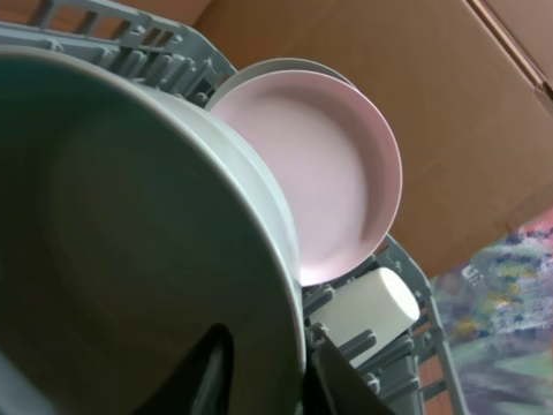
Tell me the distance between the camera and the spot at (x=118, y=370).
0.128 metres
The bowl @ (x=72, y=208) is how far from the camera?
0.131 metres
From the camera's point of view, is the spot at (x=274, y=85) more than 0.2 metres away? Return a boolean.
True
Is the spot at (x=404, y=17) in front of the spot at (x=323, y=191), as seen from the camera? Return a boolean.
False
The spot at (x=449, y=67) or the spot at (x=377, y=291), farther from camera?
The spot at (x=449, y=67)
